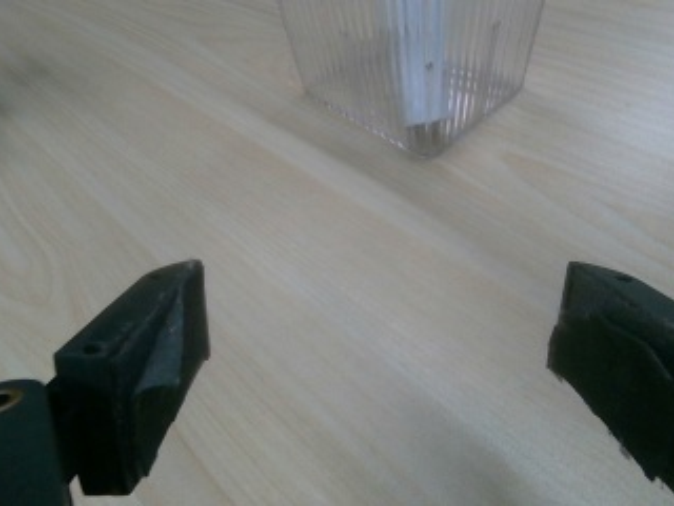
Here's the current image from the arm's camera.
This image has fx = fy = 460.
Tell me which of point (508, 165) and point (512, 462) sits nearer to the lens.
Point (512, 462).
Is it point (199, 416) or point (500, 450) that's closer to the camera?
Point (500, 450).
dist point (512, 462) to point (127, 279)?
17.0cm.
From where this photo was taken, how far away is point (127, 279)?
20.5cm.
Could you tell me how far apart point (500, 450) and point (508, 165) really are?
12.6cm.
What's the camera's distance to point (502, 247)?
18.5cm.
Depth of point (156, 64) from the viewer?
31.9cm.
